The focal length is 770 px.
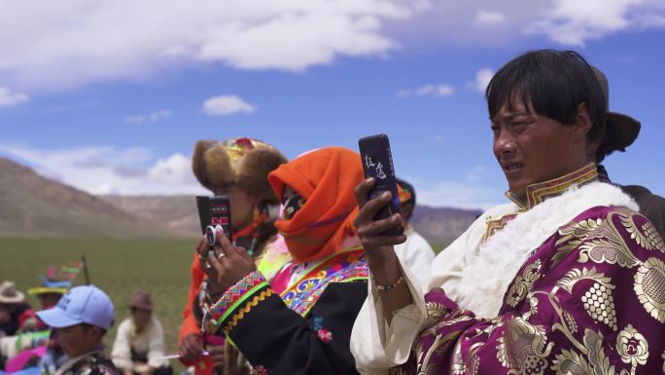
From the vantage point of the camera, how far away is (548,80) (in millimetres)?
2273

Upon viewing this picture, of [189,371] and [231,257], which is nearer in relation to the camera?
[231,257]

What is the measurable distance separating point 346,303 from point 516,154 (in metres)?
1.12

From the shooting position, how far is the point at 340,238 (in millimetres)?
3496

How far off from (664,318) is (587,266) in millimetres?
223

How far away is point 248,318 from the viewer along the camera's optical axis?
302cm

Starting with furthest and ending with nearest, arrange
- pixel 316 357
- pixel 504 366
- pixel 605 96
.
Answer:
pixel 316 357, pixel 605 96, pixel 504 366

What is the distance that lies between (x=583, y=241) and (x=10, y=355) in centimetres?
859

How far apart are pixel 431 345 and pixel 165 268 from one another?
4535 cm

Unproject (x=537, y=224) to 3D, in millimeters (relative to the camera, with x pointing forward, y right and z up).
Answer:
(2340, 624, -113)

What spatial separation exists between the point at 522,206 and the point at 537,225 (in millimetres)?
171

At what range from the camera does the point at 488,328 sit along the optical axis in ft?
6.82

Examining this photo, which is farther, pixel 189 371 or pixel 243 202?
pixel 189 371

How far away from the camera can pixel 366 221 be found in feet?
7.38

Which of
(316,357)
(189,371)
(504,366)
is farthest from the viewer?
(189,371)

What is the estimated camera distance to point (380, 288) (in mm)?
2381

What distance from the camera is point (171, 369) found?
865 cm

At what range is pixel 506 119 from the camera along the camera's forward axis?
233cm

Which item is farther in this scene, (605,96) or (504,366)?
(605,96)

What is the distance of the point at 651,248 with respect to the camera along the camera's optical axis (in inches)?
79.9

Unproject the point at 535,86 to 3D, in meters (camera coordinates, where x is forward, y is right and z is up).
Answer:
(2.28, 0.60, 0.30)

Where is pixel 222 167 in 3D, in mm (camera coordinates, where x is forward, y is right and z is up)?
(4922, -708, 131)

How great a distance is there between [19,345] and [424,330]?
7.80 m
